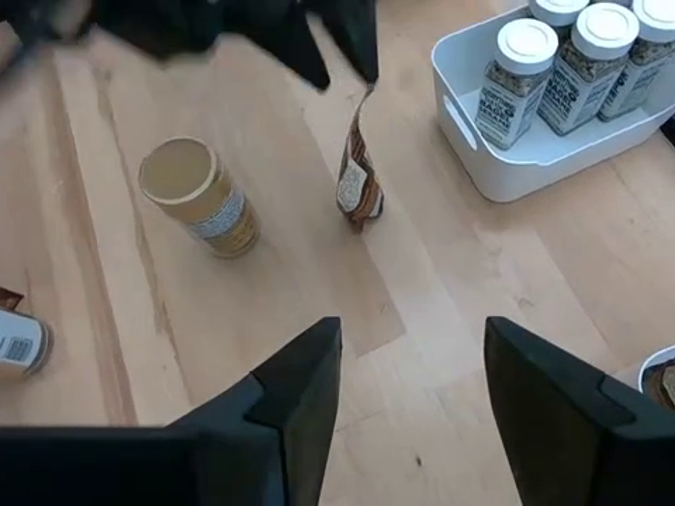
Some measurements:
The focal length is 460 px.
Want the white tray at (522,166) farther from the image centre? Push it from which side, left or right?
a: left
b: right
a
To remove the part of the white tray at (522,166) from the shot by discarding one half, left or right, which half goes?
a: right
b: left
a
